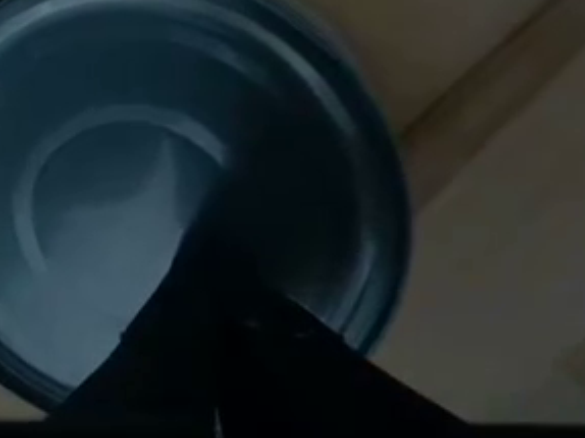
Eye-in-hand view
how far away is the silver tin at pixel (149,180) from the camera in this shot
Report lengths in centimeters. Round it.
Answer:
11 centimeters from the camera.
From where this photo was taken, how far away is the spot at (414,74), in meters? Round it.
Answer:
The depth is 0.12 meters.
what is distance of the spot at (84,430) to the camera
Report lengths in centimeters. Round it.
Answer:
Roughly 3 centimeters from the viewpoint.
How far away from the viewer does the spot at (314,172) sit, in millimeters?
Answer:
About 114 millimeters from the camera.
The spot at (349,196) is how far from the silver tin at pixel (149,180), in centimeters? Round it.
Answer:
About 3 centimeters apart.
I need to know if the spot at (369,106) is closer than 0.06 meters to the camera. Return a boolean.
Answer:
false
